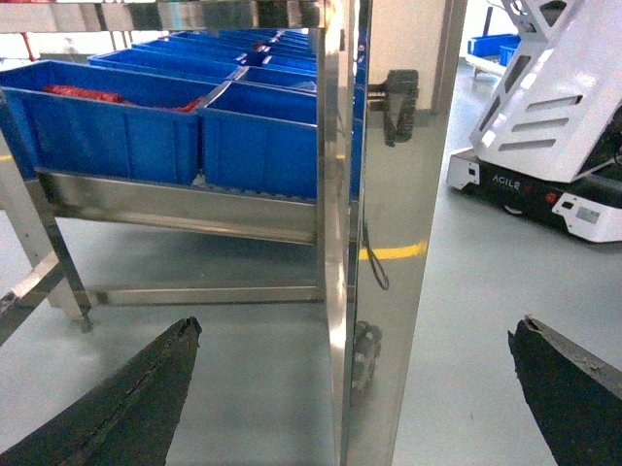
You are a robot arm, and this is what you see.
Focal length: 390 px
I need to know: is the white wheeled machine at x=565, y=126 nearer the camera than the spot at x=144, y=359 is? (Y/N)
N.

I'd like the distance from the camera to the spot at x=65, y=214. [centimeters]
Approx. 86.5cm.

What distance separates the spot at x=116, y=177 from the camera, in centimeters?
Approx. 84.1cm.

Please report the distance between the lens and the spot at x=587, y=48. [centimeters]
Approx. 112.3cm.

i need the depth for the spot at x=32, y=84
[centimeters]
Approx. 95.1cm.

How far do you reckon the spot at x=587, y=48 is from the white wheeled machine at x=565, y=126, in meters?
Approx. 0.221m.

